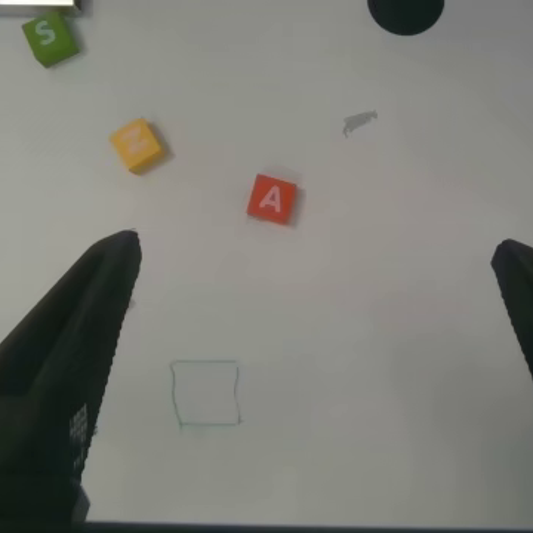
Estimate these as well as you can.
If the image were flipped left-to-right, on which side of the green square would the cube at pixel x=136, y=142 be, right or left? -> left
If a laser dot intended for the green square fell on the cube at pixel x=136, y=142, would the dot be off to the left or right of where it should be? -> right
